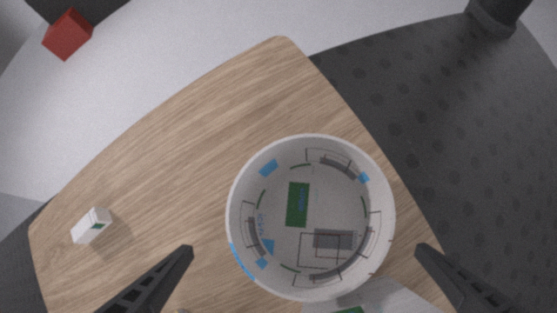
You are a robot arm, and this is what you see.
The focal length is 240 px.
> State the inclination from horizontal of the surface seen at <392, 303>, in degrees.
90
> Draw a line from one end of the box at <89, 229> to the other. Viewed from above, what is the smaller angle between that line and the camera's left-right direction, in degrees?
34
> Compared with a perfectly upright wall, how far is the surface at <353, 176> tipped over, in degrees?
5
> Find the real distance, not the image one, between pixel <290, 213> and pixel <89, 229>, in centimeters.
22
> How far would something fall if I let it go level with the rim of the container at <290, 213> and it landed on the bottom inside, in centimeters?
6
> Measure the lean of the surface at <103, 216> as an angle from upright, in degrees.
0
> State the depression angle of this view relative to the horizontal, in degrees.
72
